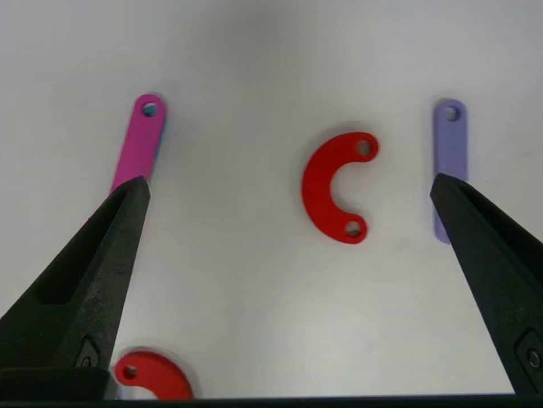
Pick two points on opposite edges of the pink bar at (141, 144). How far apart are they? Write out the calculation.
True size ≈ 2.1 cm
Endpoints: (124, 140), (157, 149)
Size in the image = √((157 - 124)² + (149 - 140)²) = 34 px
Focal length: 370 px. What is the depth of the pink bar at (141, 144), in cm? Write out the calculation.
Depth = focal length × true size / size in the image = 370 × 2.1 / 34 = 22.9 cm
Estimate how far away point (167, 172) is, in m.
0.235
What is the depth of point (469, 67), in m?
0.225
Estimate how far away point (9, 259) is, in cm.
24.2
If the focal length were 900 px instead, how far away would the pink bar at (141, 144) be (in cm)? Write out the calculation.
Depth = focal length × true size / size in the image = 900 × 2.1 / 34 = 55.6 cm
